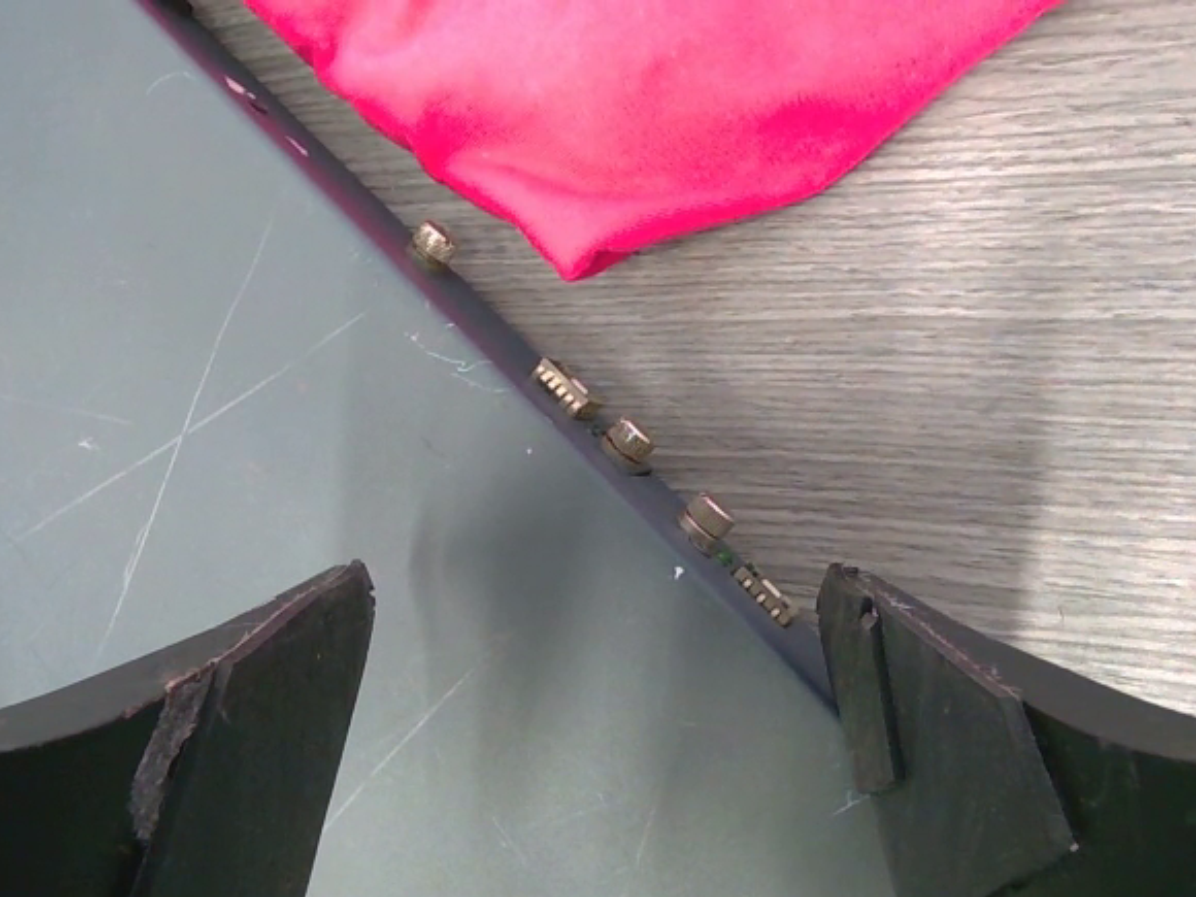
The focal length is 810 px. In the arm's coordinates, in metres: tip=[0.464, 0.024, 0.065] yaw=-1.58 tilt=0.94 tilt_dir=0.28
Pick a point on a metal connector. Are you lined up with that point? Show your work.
Metal connector: at (763, 592)
Where the gripper would land, going straight down: (607, 588)
Gap right in the image ≈ 0.027 m
Gap up in the image ≈ -0.001 m
Image right, in the arm's axes = (cos(yaw), sin(yaw)) = (cos(-1.58), sin(-1.58)) = (-0.009, -1.000)
Image up, in the arm's axes = (-sin(yaw), cos(yaw)) = (1.000, -0.009)
Move = gap right × image right + gap up × image up = 0.027 × (-0.009, -1.000) + (-0.001) × (1.000, -0.009) = (-0.001, -0.027) m
Target = tip + move = (0.464, 0.024) + (-0.001, -0.027) = (0.463, -0.003) m
Length of the move = √((-0.001)² + (-0.027)²) = 0.027 m
Lined up (within 0.02 m)? 0.027 ≥ 0.02, so no
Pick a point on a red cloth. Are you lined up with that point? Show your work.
Red cloth: at (613, 124)
Where the gripper would land, going straight down: (607, 588)
Gap right in the image ≈ -0.006 m
Gap up in the image ≈ 0.099 m
Image right, in the arm's axes = (cos(yaw), sin(yaw)) = (cos(-1.58), sin(-1.58)) = (-0.009, -1.000)
Image up, in the arm's axes = (-sin(yaw), cos(yaw)) = (1.000, -0.009)
Move = gap right × image right + gap up × image up = -0.006 × (-0.009, -1.000) + 0.099 × (1.000, -0.009) = (0.099, 0.005) m
Target = tip + move = (0.464, 0.024) + (0.099, 0.005) = (0.563, 0.029) m
Length of the move = √(0.099² + 0.005²) = 0.099 m
Lined up (within 0.02 m)? 0.099 ≥ 0.02, so no
